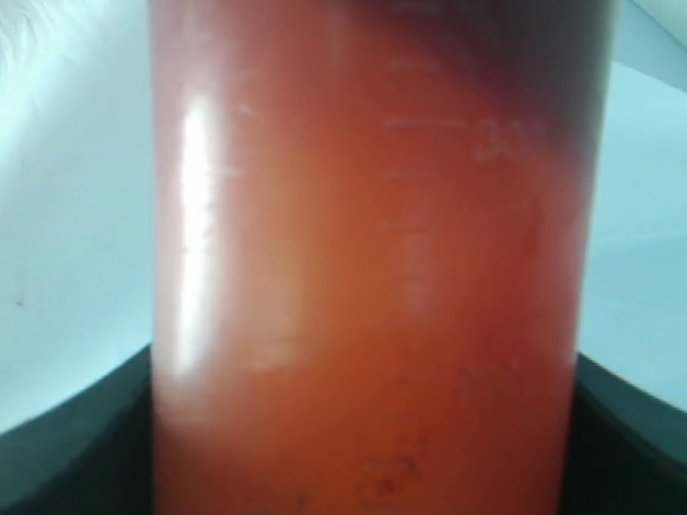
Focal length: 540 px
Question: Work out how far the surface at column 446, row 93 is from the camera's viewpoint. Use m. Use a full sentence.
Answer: The camera depth at the surface at column 446, row 93 is 0.066 m.

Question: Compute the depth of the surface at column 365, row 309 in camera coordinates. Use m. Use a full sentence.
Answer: The camera's distance to the surface at column 365, row 309 comes out to 0.070 m.

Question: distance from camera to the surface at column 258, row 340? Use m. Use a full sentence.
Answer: The range from the camera to the surface at column 258, row 340 is 0.072 m.

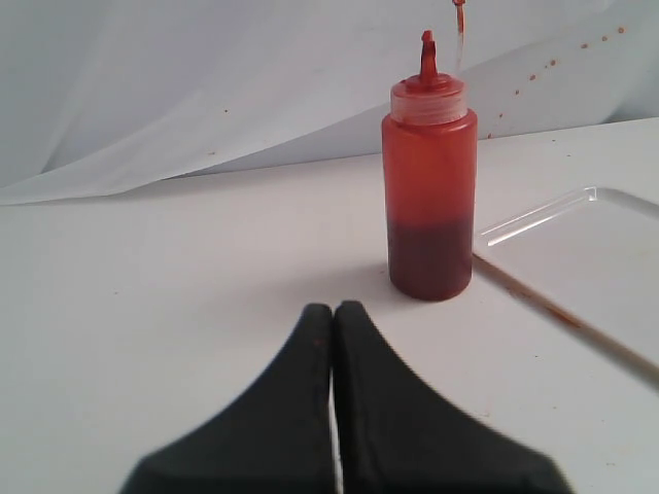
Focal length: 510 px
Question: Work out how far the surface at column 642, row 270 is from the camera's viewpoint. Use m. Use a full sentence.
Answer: The camera depth at the surface at column 642, row 270 is 0.426 m.

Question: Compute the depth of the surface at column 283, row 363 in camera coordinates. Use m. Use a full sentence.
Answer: The camera's distance to the surface at column 283, row 363 comes out to 0.090 m.

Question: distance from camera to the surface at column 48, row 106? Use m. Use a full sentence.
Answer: The range from the camera to the surface at column 48, row 106 is 0.581 m.

